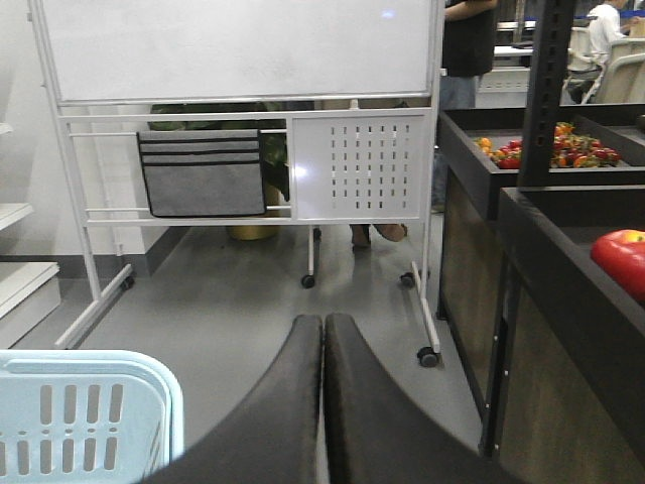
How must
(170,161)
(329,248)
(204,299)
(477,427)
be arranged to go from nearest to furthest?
(477,427) → (170,161) → (204,299) → (329,248)

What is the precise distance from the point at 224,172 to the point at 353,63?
1.775 ft

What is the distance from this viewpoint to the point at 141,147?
1.633m

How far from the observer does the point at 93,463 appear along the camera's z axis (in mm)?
390

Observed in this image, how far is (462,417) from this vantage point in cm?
136.6

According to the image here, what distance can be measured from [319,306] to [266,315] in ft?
0.689

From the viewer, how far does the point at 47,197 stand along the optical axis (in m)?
2.119

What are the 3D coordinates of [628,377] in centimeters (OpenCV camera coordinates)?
(31.0, 15.1, 50.3)

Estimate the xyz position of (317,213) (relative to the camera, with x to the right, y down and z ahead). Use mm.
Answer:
(-5, -48, 1699)

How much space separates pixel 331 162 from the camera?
64.06 inches

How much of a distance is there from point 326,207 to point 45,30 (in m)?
1.013

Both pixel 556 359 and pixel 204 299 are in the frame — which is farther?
pixel 204 299

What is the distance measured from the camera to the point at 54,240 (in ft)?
7.210

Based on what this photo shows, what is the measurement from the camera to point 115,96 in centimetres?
158.4

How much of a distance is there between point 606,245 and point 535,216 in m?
0.126

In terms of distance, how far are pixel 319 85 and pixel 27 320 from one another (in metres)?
1.371

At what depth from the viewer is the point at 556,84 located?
2.780 feet

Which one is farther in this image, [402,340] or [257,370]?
[402,340]

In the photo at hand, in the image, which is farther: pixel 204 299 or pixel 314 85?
pixel 204 299

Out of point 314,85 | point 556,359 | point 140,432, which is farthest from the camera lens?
point 314,85

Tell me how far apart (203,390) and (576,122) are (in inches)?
55.25

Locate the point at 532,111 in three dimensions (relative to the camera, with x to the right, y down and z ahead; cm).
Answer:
(36.9, -20.1, 86.8)

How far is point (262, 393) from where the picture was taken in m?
0.081
